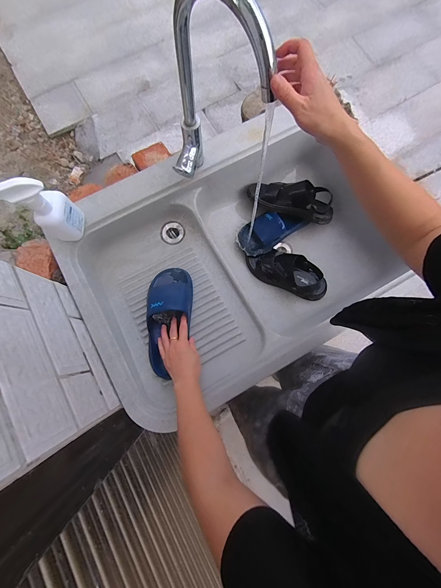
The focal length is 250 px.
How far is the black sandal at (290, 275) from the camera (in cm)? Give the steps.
Edge pixels: (245, 256), (326, 289)
Physical span: about 25.9 cm
Span in pixels = sqrt((326 - 245)^2 + (289 - 256)^2) = 87 px
Depth = focal length * physical span / span in pixels = 250 * 25.9 / 87 = 74.4 cm
